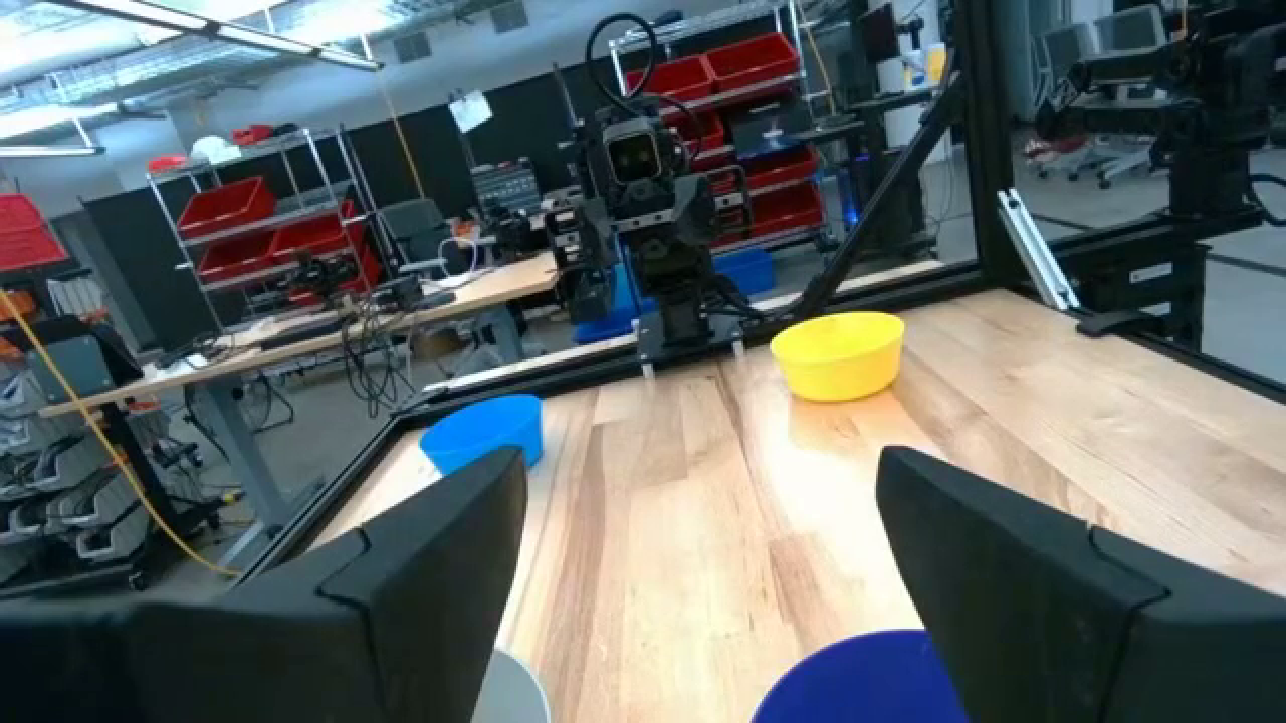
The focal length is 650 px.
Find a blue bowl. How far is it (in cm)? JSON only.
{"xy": [497, 422], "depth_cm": 65.4}
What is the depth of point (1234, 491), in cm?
35.7
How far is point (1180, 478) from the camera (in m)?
0.375
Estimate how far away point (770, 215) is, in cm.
428.2
